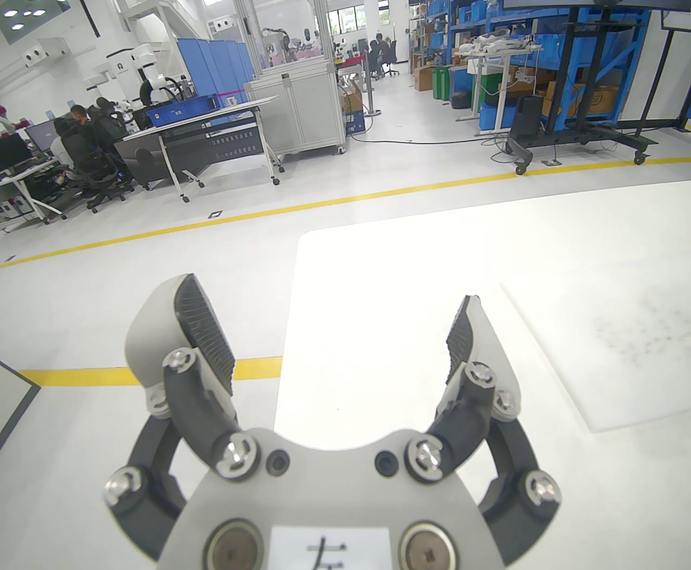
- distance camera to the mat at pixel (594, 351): 266 mm
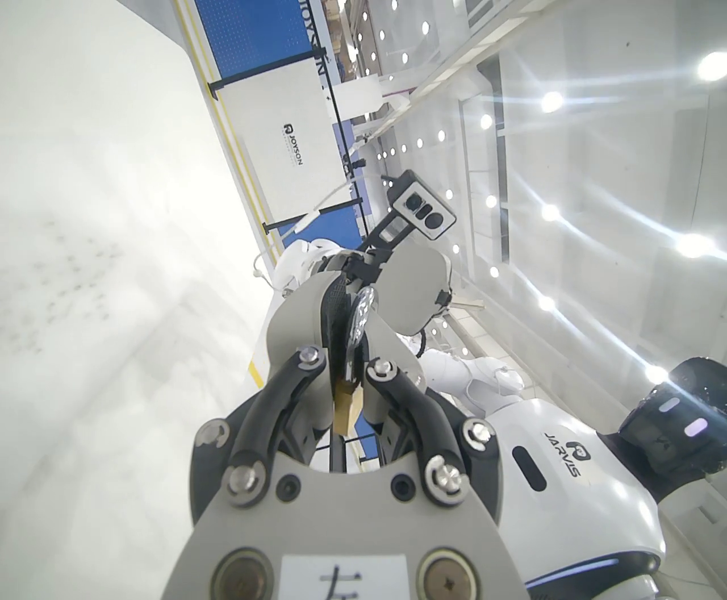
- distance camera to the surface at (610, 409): 6963 mm
